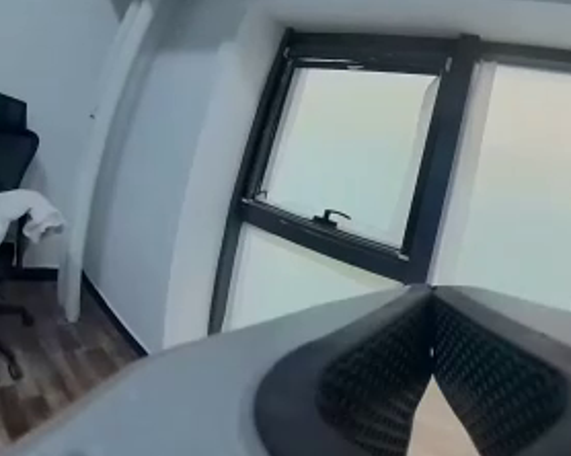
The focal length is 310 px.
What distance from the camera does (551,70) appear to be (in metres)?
0.707

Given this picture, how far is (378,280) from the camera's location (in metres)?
1.185

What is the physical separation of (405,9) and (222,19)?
91.2 centimetres

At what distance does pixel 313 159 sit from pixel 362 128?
27.5 cm

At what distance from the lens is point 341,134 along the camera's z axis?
1296 millimetres

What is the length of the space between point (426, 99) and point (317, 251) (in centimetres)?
75.6

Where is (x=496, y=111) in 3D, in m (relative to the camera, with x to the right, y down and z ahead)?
(0.730, -0.397, 0.873)

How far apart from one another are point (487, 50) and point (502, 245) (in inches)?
29.07

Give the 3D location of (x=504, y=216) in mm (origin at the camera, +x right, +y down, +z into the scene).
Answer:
(725, -2, 891)

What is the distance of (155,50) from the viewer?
1.756 m

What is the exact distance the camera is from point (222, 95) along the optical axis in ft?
4.378

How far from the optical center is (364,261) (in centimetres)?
117.3

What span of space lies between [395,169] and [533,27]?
73.4 centimetres

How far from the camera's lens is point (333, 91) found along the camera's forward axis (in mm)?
1319

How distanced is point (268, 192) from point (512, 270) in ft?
3.738

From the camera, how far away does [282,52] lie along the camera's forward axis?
1.418 meters

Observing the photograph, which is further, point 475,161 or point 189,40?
point 189,40

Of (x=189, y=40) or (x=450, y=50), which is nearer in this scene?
(x=450, y=50)

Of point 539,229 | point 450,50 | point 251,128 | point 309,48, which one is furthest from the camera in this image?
point 251,128

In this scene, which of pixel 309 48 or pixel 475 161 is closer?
pixel 475 161

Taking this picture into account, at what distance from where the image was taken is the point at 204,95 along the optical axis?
4.440 feet

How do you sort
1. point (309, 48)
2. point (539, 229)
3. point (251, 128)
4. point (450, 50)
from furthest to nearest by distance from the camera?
point (251, 128) → point (309, 48) → point (450, 50) → point (539, 229)

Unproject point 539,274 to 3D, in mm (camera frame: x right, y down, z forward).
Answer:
(806, 212, 825)
